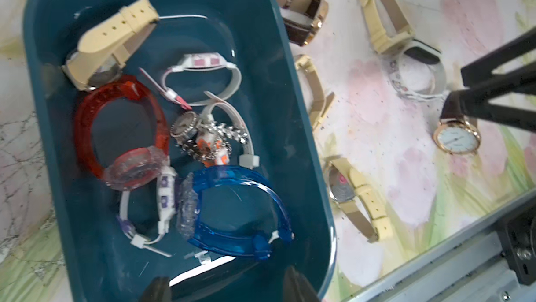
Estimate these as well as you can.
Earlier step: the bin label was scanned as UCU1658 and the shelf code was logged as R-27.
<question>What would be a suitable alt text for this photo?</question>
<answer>Watches and colourful bands in and around a dark teal bin on a floral surface.</answer>
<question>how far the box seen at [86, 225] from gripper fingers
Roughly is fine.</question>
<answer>13 cm</answer>
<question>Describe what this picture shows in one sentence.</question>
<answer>A dark teal bin holding red, blue and white bands and a beige-strapped watch sits on a floral-patterned surface, with more watches lying to its right and black gripper fingers reaching in from the right edge.</answer>
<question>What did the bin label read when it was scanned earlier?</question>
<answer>The bin label was scanned as UCU1658.</answer>
